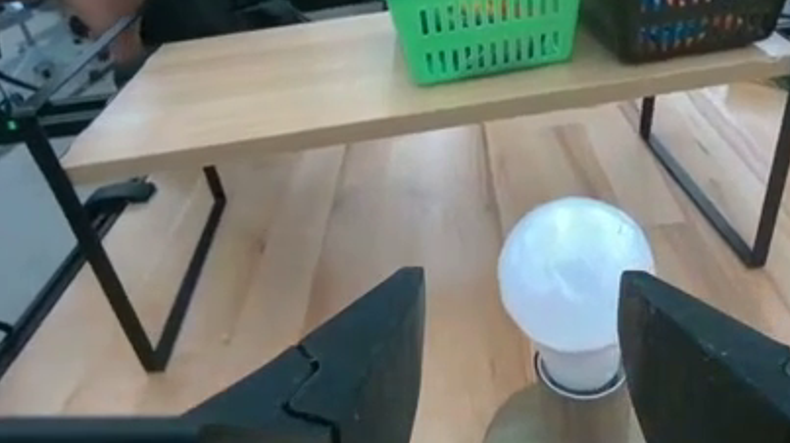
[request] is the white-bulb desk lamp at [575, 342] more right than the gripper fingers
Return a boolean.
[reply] True
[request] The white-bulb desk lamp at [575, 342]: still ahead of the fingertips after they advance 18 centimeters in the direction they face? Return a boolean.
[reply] False
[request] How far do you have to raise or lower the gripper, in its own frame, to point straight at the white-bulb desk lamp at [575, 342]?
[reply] Down 7.6 centimeters
